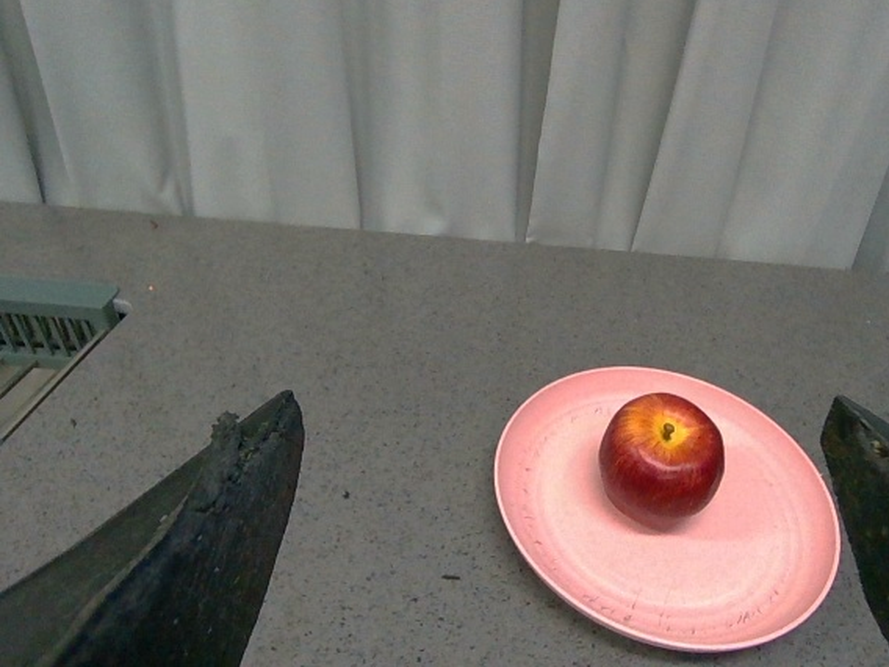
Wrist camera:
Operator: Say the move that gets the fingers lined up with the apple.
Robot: 4 inches to the right, 8 inches down.
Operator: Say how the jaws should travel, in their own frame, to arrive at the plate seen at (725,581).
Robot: 5 inches to the right, 11 inches down, 7 inches forward.
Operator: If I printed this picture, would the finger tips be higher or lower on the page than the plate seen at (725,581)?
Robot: Higher.
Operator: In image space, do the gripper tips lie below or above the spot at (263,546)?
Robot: Above.
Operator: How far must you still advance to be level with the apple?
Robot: 8 inches.
